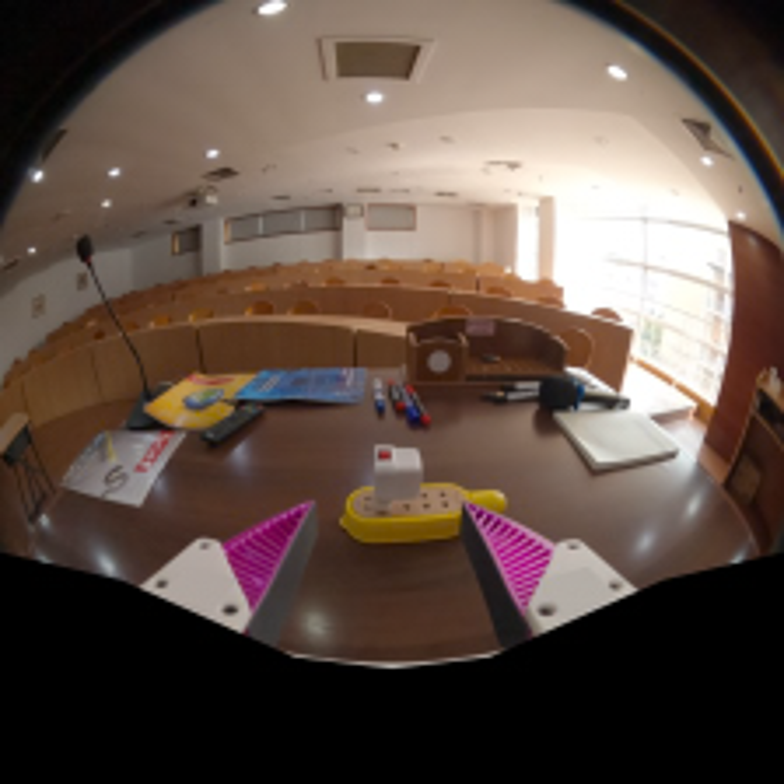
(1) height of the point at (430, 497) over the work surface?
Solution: 3.3 centimetres.
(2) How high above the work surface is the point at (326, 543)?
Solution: 0.0 centimetres.
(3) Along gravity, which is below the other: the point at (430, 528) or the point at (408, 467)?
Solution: The point at (430, 528).
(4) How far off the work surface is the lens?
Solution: 27.1 centimetres.
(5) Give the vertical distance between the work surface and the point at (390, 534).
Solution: 1.5 centimetres.
